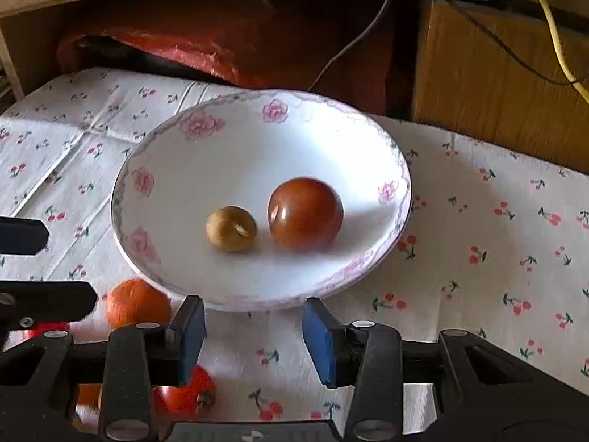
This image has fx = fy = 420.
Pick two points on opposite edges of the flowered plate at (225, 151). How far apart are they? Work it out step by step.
True size ≈ 17.6 cm
Edges: (111, 211), (410, 190)
Apparent size = √((410 − 111)² + (211 − 190)²) = 300 px
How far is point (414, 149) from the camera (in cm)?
28.5
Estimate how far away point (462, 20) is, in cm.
23.6
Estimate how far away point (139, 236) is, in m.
0.240
